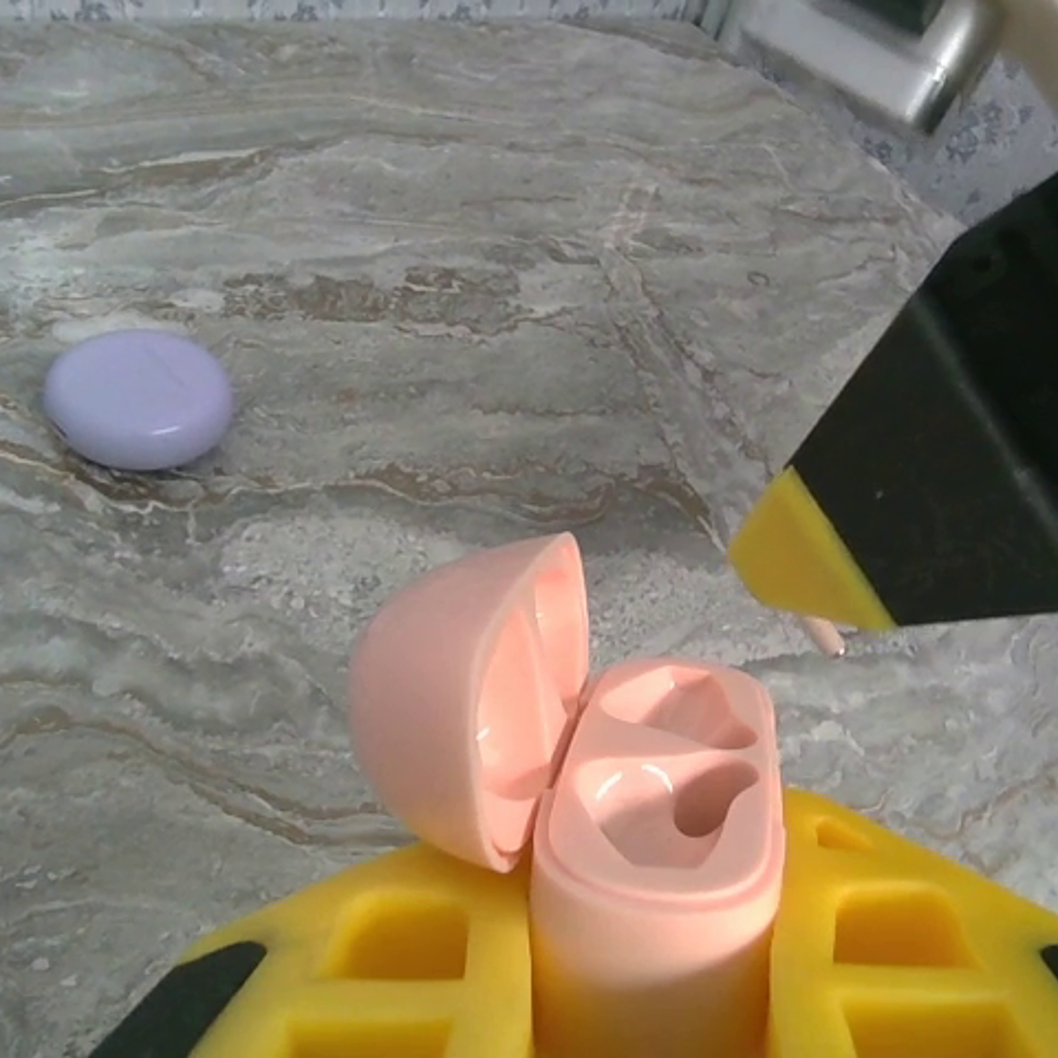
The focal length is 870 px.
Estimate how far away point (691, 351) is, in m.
0.39
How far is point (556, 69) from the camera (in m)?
0.52
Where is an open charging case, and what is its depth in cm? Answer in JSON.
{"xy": [657, 847], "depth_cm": 6.8}
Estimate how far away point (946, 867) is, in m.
0.07
